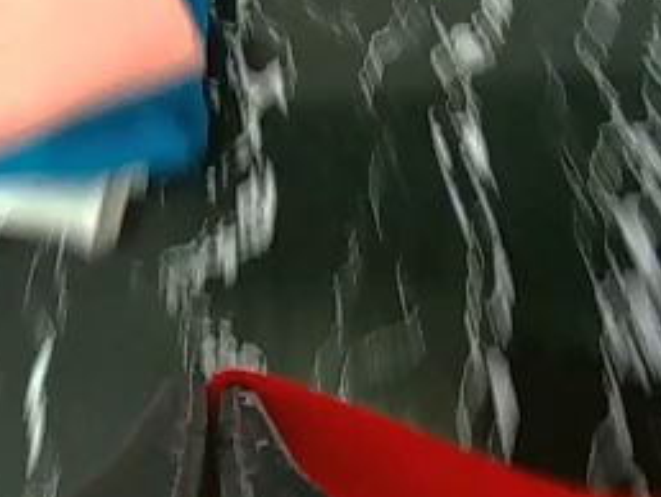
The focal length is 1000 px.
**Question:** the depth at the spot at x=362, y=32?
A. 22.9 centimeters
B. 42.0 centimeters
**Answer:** B

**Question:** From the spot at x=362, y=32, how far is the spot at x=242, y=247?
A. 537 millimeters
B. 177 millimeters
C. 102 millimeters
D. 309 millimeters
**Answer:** C

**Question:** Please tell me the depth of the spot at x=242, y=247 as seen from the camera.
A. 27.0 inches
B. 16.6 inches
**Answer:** B

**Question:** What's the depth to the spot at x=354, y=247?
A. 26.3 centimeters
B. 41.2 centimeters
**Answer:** B

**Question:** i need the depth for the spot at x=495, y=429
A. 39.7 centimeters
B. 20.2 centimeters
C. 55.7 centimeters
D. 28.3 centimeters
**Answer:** A

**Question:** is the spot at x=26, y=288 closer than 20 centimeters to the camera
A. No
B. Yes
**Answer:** A

